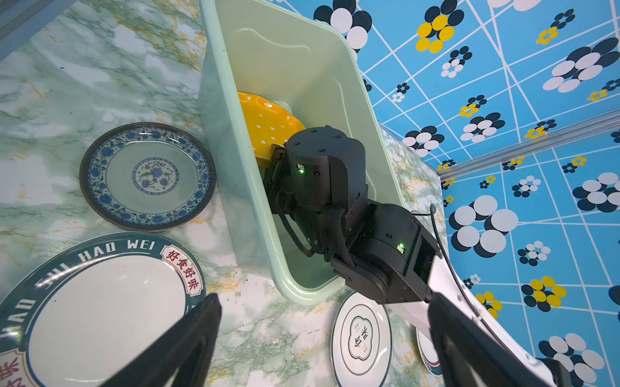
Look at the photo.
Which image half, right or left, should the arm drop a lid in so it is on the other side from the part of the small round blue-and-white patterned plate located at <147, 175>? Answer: right
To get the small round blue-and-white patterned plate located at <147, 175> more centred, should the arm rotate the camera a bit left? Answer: yes
